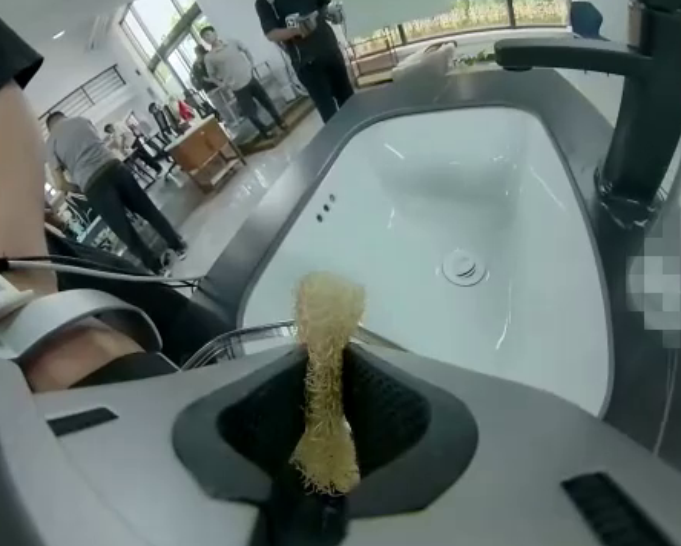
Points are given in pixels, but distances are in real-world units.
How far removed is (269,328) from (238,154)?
10.759ft

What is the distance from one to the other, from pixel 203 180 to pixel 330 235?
3.053m

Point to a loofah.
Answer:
[327, 305]

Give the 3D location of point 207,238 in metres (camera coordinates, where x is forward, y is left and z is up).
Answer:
(2.064, 1.304, 0.308)

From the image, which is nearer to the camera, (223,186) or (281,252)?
(281,252)

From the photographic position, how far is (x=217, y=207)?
232.5cm

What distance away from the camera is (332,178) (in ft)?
1.074

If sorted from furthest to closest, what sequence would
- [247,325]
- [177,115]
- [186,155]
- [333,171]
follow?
[177,115] > [186,155] > [333,171] > [247,325]

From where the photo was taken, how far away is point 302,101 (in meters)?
3.234

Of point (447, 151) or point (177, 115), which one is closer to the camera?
point (447, 151)

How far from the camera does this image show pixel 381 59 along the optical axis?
99.83 inches

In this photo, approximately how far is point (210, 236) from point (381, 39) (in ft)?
12.547

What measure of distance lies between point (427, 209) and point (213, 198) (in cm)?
281.5

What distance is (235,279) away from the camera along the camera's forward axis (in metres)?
0.258

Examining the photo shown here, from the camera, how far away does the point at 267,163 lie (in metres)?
2.466

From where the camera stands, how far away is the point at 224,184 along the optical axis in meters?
2.594

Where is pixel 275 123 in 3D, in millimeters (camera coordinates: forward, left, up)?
(2948, 988, 2228)

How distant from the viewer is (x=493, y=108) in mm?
272
